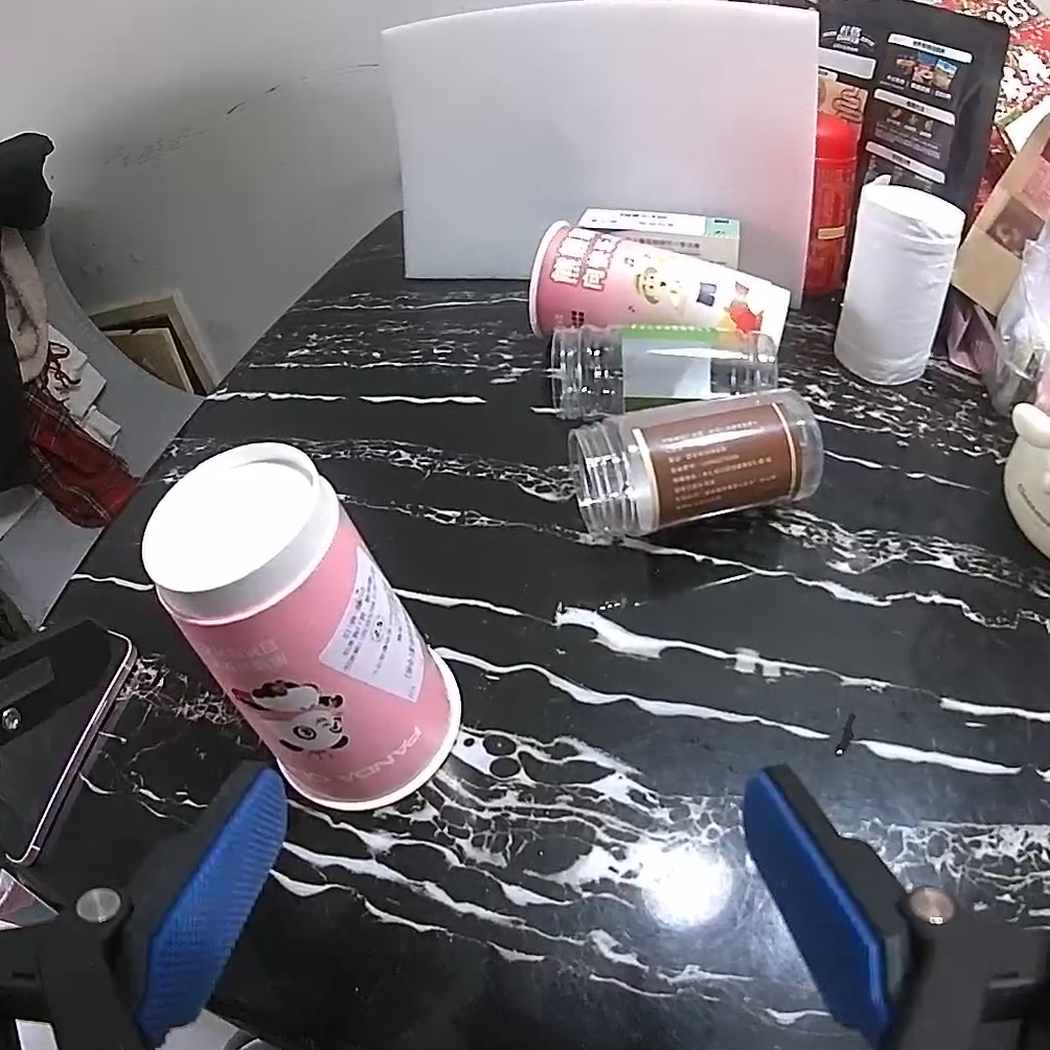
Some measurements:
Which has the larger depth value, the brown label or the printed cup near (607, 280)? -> The printed cup
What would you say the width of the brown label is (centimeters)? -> 4.6 centimeters
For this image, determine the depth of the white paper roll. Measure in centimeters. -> 28.9 centimeters
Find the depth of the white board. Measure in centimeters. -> 39.9 centimeters
